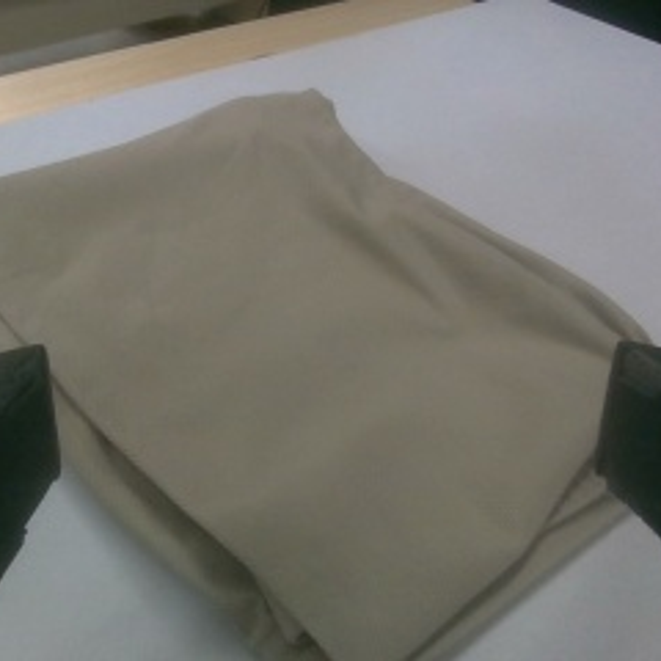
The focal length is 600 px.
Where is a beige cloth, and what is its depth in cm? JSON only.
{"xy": [329, 362], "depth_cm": 20.0}
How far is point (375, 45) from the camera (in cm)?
41.4
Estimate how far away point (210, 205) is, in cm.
24.9
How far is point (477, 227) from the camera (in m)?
0.237
